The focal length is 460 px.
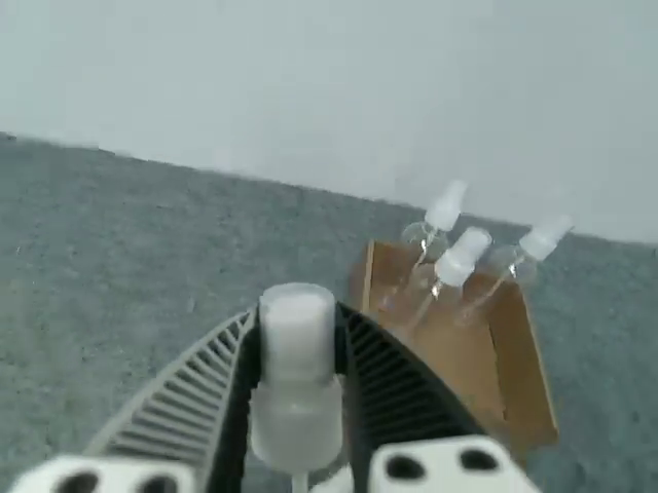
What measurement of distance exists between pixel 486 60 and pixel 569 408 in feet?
1.24

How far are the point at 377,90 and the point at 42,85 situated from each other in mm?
387

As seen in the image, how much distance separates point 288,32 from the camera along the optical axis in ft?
1.64

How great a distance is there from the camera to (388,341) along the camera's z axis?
0.11 m

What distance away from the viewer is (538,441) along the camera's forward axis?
1.231 ft

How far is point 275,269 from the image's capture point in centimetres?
50.4

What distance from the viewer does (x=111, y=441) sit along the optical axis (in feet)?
0.26

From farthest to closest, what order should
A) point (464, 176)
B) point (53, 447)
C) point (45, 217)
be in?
point (464, 176)
point (45, 217)
point (53, 447)

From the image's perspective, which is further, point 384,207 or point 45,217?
point 384,207

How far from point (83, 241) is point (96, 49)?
8.62 inches

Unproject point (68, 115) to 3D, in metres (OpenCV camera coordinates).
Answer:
(-0.310, -0.160, 0.558)

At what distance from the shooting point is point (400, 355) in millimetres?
101

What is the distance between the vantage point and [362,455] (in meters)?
0.08

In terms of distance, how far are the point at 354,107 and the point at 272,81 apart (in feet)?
0.34

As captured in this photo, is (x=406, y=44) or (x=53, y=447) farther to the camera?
(x=406, y=44)

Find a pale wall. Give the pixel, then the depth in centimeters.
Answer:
[309, 72], 54.1 centimeters

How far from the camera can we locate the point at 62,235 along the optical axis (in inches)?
17.86

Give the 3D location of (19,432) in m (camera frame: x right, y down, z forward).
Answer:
(-0.216, 0.129, 0.325)
